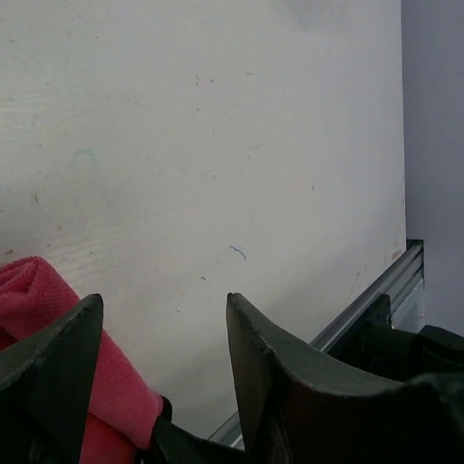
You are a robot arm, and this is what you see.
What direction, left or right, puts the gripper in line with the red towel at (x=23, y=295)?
left
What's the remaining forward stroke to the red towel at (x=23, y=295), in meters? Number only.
0.011
